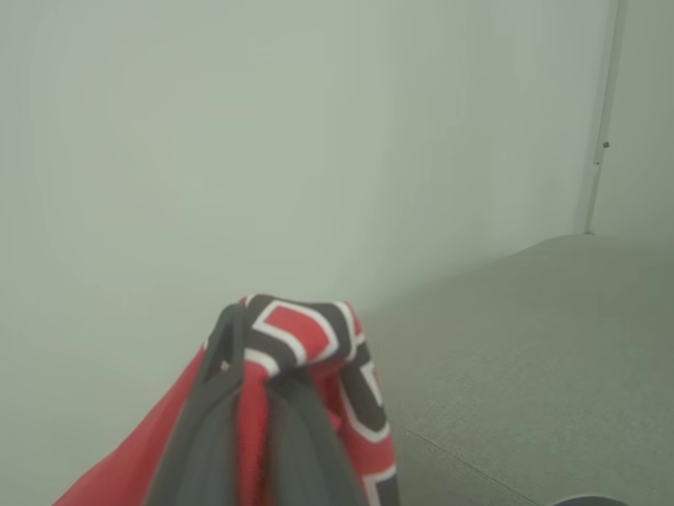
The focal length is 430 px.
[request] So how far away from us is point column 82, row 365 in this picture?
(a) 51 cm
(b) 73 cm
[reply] (a)
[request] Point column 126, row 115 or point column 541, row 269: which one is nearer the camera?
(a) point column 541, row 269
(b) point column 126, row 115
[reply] (b)
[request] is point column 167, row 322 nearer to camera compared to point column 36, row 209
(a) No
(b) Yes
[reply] (a)
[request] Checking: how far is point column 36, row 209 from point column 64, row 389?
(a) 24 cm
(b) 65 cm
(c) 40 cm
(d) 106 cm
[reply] (a)
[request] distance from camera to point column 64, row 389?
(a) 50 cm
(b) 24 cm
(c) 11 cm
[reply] (a)
